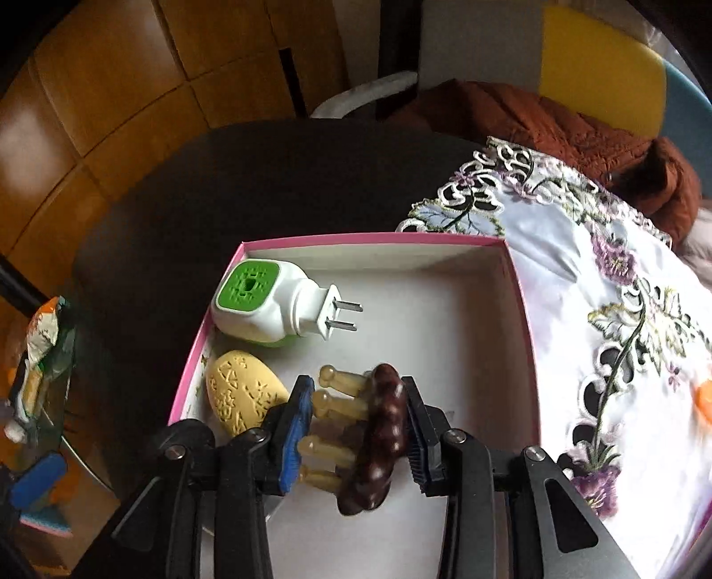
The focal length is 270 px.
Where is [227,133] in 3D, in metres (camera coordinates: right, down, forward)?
(-0.280, -0.392, 0.460)

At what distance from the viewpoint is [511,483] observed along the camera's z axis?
63mm

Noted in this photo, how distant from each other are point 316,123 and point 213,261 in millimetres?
309

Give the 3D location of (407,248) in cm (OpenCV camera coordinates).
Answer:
(3.4, -4.0, 16.9)

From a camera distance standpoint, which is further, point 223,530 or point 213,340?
point 213,340

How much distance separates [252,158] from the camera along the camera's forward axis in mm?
338

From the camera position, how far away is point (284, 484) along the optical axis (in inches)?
2.52

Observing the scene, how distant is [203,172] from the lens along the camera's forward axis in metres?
0.36

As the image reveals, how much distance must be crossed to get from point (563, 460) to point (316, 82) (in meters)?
1.30

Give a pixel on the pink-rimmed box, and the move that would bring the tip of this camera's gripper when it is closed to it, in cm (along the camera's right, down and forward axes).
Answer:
[513,286], offset (8.8, -5.1, 0.6)

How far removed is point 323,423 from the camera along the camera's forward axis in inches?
4.12

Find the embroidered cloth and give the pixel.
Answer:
[623, 276]

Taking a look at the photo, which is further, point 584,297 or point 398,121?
point 398,121

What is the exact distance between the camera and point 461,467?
0.06 metres

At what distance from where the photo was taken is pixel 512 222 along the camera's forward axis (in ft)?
0.64

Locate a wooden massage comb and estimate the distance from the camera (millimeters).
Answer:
[378,437], 87 millimeters

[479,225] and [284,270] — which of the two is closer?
[284,270]

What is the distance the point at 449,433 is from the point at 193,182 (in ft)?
1.53

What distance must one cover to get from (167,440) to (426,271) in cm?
18.0

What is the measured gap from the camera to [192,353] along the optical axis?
0.14 meters
